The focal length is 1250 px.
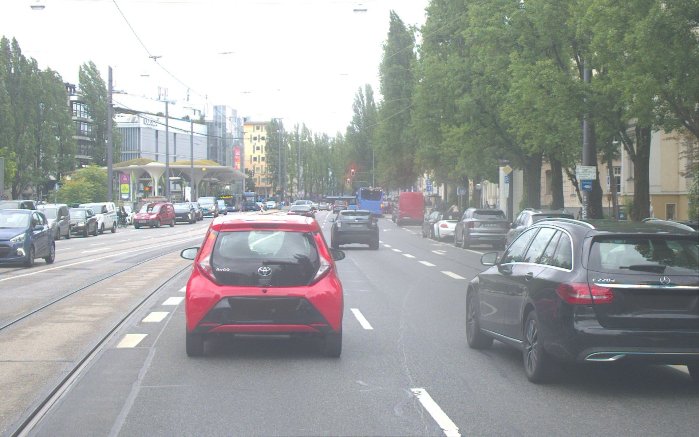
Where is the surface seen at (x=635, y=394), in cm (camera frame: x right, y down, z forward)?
(255, 158, 1101)

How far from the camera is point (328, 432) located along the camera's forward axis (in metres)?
8.70

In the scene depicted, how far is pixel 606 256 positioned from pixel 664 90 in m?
26.6

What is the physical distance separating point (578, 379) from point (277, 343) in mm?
3318

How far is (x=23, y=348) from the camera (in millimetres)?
13493

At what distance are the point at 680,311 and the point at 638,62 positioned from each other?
92.9 feet

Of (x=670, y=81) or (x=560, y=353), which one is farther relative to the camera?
(x=670, y=81)

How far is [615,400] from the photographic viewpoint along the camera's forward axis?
9810 mm

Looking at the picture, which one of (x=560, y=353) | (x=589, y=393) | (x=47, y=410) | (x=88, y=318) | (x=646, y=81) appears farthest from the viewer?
(x=646, y=81)

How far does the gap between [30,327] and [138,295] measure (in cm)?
565

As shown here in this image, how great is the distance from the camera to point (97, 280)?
25.9 m

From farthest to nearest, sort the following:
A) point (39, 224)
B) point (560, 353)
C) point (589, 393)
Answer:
point (39, 224), point (589, 393), point (560, 353)

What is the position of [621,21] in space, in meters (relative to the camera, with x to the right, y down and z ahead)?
(8.12, -5.67, 36.91)

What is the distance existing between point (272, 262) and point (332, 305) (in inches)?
28.4

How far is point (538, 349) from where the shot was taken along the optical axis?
37.4 feet

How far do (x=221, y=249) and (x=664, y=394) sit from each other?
437cm

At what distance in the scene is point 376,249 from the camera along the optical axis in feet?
157

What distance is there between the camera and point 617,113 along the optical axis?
151ft

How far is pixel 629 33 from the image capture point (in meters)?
38.0

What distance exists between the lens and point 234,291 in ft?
39.6

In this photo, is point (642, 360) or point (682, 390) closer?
point (642, 360)

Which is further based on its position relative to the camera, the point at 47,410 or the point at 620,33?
the point at 620,33

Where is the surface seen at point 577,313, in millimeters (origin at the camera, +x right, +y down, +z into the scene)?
(1828, 782, 9889)
